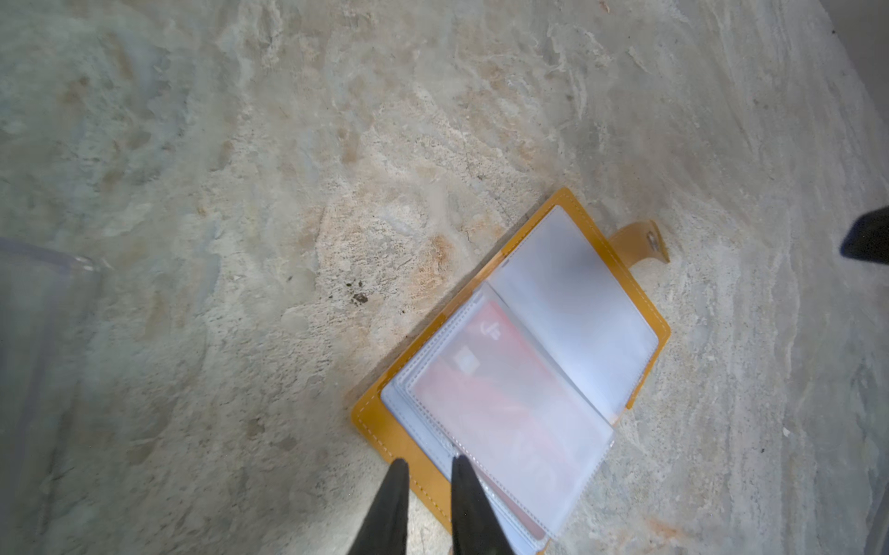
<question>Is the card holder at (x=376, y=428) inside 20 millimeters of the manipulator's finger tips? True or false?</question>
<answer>False.</answer>
